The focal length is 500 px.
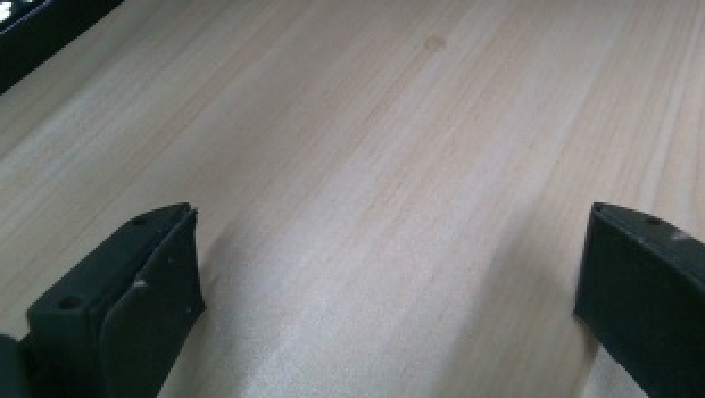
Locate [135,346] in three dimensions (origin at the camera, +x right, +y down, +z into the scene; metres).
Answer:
(-0.030, 0.021, 0.068)

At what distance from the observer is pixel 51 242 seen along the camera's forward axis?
0.107 m

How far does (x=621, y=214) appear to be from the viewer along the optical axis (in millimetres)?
81

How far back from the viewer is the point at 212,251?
4.24 inches

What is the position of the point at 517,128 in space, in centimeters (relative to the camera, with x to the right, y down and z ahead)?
(4.2, -1.8, 12.5)

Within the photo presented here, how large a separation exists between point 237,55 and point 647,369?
117 millimetres

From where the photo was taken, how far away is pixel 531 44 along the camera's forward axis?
140 mm

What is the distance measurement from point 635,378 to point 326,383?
5.3cm

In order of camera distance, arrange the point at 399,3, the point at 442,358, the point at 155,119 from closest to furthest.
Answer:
the point at 442,358 → the point at 155,119 → the point at 399,3

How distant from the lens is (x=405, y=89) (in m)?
0.130

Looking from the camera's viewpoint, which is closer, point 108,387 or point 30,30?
point 108,387

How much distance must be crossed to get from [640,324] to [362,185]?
0.205 ft

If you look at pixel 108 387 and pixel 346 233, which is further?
pixel 346 233

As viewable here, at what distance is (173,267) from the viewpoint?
0.080 m

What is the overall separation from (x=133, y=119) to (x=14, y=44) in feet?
0.119

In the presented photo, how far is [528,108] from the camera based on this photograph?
129 millimetres

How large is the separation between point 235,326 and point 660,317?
0.074 m

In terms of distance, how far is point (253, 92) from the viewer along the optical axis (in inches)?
5.09

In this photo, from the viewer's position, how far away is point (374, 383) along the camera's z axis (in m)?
0.095

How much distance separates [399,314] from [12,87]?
0.116m

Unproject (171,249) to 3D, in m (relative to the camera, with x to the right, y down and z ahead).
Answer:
(-0.029, 0.008, 0.079)

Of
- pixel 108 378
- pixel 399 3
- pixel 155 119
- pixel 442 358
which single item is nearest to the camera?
pixel 108 378
